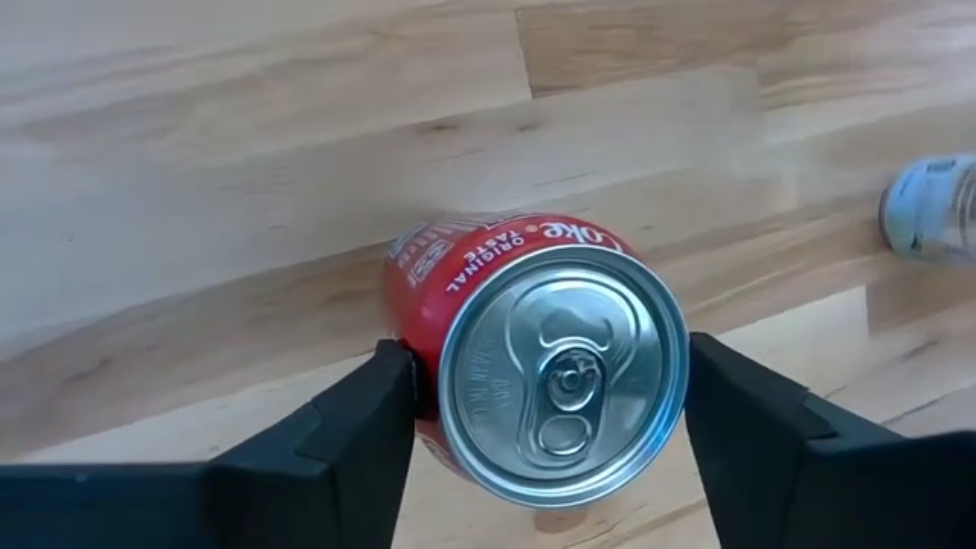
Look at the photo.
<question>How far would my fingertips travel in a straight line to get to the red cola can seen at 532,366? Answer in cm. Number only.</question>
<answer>1.1</answer>
